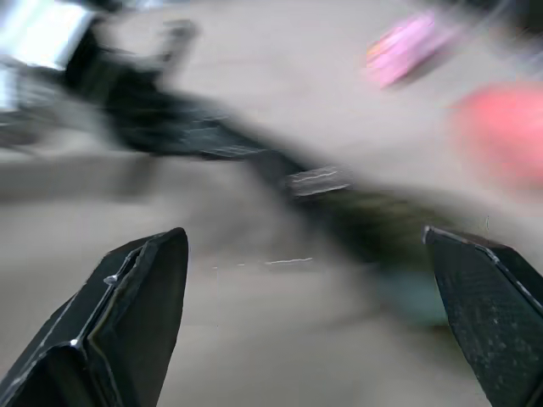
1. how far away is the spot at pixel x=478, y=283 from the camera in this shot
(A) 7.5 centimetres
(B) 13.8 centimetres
(A) 7.5 centimetres
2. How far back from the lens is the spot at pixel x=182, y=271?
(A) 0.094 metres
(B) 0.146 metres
(A) 0.094 metres
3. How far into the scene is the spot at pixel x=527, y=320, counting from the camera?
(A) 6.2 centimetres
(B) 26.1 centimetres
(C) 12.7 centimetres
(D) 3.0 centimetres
(A) 6.2 centimetres
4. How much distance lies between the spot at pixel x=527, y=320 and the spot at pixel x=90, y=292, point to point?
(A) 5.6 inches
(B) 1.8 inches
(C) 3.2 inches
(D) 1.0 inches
(C) 3.2 inches
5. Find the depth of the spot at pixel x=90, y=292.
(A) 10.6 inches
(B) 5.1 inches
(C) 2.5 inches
(C) 2.5 inches
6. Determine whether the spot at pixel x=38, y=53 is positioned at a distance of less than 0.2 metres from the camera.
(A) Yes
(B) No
(A) Yes
